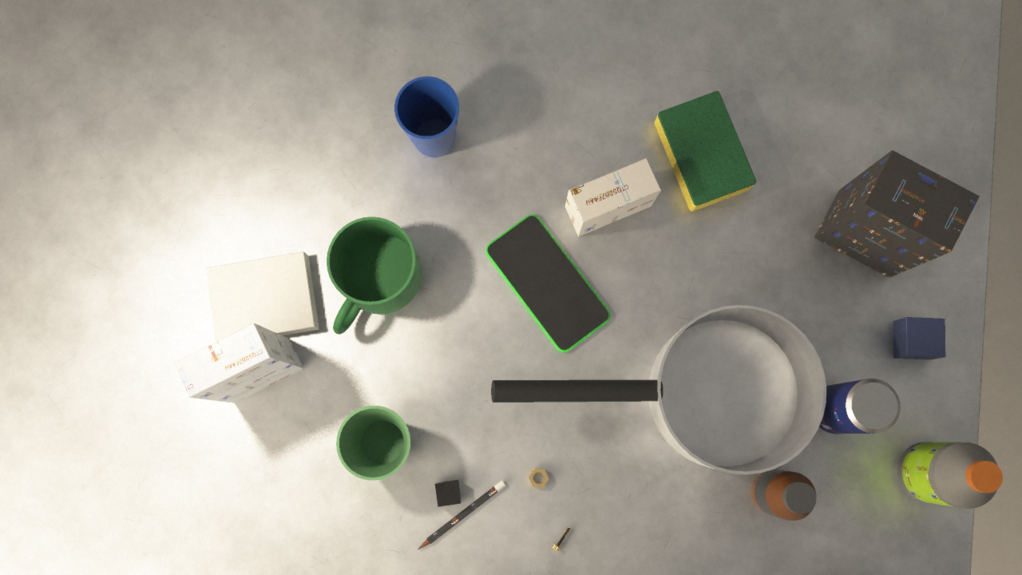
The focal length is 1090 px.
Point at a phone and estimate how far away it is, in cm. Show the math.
Pixel: (548, 283)
Opposite edges: (507, 229), (588, 336)
Apparent span = √((588 − 507)² + (336 − 229)²) = 134 px
Physical span ≈ 14.8 cm
Distance = focal length × physical span / apparent span = 1090 × 14.8 / 134 = 120.4 cm
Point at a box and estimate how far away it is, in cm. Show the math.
Pixel: (612, 196)
Opposite edges: (568, 215), (655, 179)
Apparent span = √((655 − 568)² + (215 − 179)²) = 94 px
Physical span ≈ 10.0 cm
Distance = focal length × physical span / apparent span = 1090 × 10.0 / 94 = 116.0 cm
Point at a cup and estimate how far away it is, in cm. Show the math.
Pixel: (373, 442)
Opposite edges: (373, 406), (373, 480)
Apparent span = 480 − 406 = 74 px
Physical span ≈ 7.6 cm
Distance = focal length × physical span / apparent span = 1090 × 7.6 / 74 = 111.9 cm
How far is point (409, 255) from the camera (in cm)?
120.7
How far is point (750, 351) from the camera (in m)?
1.19
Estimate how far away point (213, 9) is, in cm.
125.0
